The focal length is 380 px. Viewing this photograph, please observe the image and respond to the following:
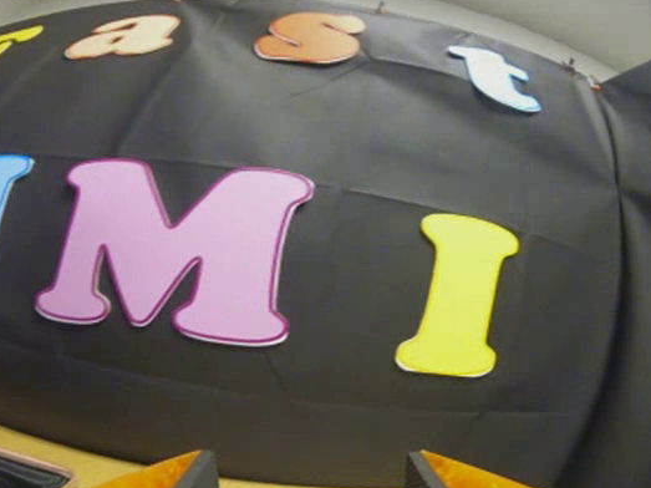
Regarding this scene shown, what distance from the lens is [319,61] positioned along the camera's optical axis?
1.917ft

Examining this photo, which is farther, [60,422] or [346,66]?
[346,66]

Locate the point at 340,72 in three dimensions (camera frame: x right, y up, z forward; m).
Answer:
(0.029, 0.349, 0.585)

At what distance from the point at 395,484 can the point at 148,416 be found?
422mm

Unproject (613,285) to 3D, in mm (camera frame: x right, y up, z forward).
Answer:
(590, -45, 590)

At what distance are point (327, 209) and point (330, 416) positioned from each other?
0.333 meters

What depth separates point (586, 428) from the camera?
21.24 inches

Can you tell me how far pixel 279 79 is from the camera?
56.6 cm

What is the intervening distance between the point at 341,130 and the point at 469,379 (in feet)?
1.564

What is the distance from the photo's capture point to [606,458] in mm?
456

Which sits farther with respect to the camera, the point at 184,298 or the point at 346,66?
the point at 346,66

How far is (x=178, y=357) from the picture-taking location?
468mm

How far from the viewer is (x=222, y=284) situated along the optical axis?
1.593ft

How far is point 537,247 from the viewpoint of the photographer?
0.568m

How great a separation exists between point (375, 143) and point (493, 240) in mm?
247

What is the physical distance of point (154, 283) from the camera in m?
0.472

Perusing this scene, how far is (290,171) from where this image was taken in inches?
20.82

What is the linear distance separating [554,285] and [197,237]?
58.0 centimetres

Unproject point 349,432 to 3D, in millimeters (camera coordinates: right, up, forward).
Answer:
(37, -309, 488)

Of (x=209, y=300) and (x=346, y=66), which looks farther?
(x=346, y=66)

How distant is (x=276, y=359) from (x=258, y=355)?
26 millimetres
